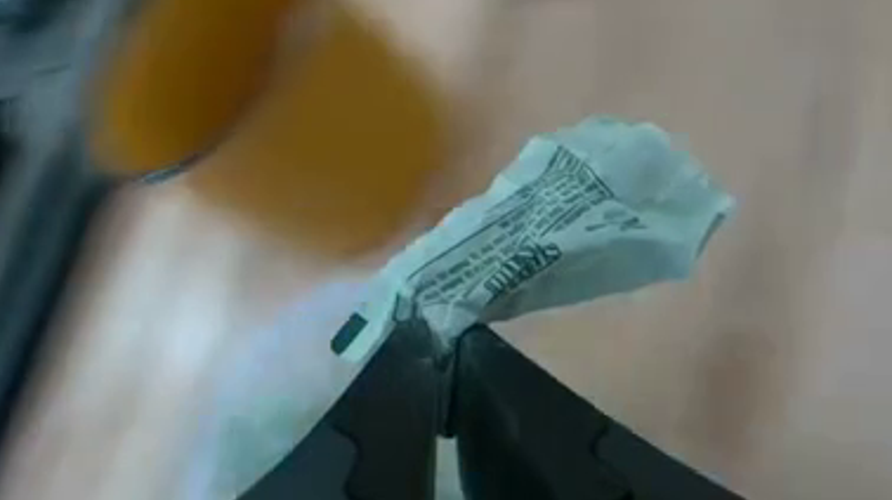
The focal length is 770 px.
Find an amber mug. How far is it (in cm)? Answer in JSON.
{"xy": [265, 102], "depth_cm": 23.1}
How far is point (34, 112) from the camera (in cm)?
261.2
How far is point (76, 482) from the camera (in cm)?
35.7
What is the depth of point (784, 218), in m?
0.215
